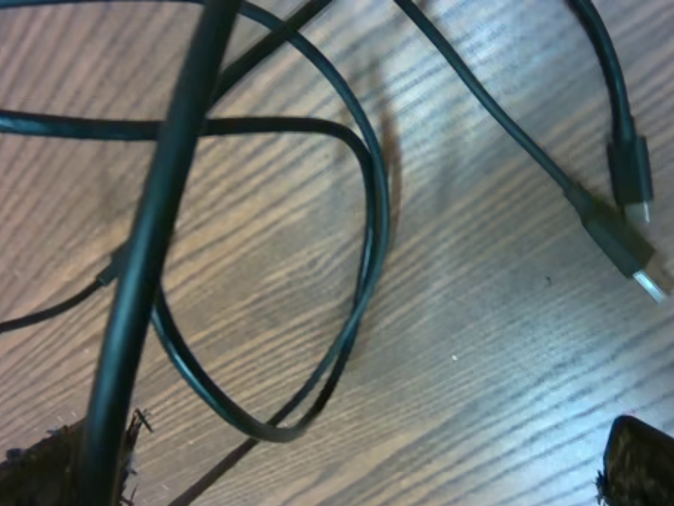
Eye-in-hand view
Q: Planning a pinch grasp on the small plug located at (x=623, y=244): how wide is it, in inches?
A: 0.5
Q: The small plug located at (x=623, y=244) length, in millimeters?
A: 54
